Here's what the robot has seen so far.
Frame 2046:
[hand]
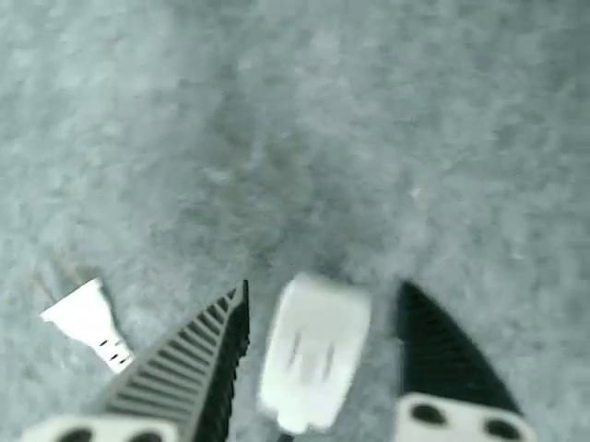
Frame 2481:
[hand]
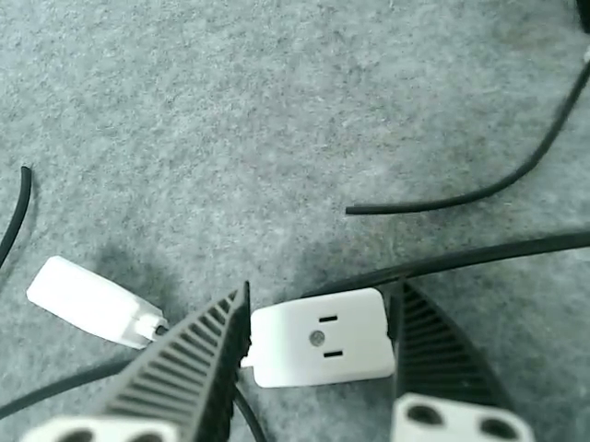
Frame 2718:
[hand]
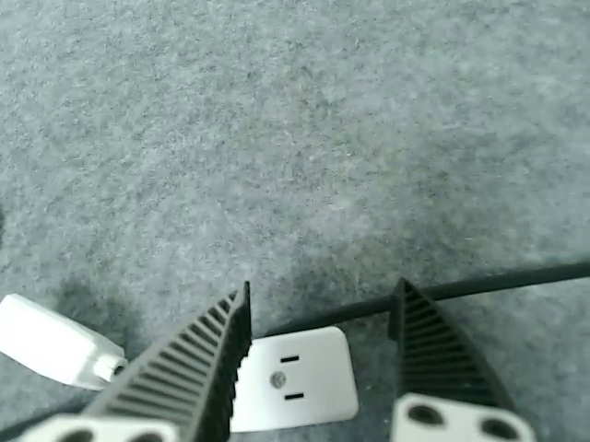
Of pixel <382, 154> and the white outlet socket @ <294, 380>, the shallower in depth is the white outlet socket @ <294, 380>.
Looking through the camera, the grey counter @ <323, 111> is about 0.208 meters away.
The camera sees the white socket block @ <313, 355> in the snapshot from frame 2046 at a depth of 0.131 meters.
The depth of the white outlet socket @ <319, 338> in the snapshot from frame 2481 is 0.144 meters.
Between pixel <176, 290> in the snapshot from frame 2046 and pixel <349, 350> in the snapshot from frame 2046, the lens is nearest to pixel <349, 350> in the snapshot from frame 2046.
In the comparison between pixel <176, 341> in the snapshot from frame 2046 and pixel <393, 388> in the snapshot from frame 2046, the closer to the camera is pixel <176, 341> in the snapshot from frame 2046.
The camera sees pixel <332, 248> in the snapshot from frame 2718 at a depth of 0.177 meters.
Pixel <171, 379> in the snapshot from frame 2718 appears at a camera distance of 0.087 meters.
